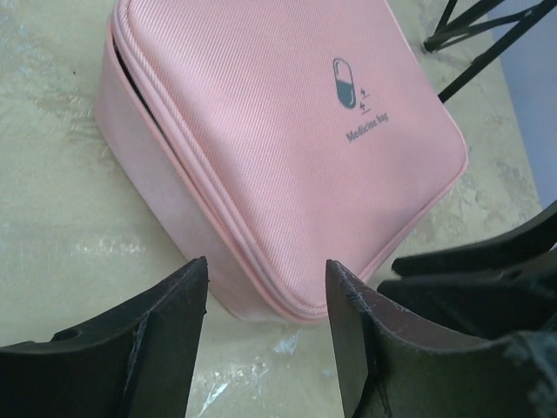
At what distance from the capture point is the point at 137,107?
0.18 meters

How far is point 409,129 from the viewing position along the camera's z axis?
26.8 centimetres

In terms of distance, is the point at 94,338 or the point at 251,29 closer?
the point at 94,338

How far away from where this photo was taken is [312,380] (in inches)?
11.32

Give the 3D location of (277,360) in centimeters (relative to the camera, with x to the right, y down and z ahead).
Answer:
(-0.6, 12.2, 27.6)

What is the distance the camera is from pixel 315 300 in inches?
7.72

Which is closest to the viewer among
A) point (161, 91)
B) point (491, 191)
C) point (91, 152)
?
point (161, 91)

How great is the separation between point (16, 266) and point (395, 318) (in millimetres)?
224

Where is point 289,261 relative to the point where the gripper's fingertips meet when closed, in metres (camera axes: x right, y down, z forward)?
(0.011, 0.004, 0.043)

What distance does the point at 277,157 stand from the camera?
19.8 cm

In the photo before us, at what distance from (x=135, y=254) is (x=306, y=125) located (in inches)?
5.84

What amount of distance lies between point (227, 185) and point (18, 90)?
0.17 m

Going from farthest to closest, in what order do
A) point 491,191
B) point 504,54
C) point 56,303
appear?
1. point 504,54
2. point 491,191
3. point 56,303

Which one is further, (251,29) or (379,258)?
(379,258)

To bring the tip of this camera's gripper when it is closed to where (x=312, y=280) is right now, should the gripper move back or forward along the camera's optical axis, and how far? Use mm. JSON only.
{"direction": "forward", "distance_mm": 49}

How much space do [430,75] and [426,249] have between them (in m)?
0.27

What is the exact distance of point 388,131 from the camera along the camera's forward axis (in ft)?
0.83

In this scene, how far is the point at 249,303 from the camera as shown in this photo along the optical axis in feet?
0.72

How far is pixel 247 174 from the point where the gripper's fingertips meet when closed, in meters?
0.06

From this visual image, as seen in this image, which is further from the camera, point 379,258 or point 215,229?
point 379,258

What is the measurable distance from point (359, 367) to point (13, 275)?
0.703 feet

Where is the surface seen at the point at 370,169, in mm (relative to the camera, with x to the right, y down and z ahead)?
(60, -29, 235)

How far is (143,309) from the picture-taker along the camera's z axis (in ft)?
0.30

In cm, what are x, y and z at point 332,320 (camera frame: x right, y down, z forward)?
(1.9, 4.2, 13.0)

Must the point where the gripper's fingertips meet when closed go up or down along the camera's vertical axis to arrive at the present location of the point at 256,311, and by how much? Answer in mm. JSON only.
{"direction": "down", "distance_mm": 41}

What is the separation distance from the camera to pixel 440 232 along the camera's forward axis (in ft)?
1.40

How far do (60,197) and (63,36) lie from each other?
0.12m
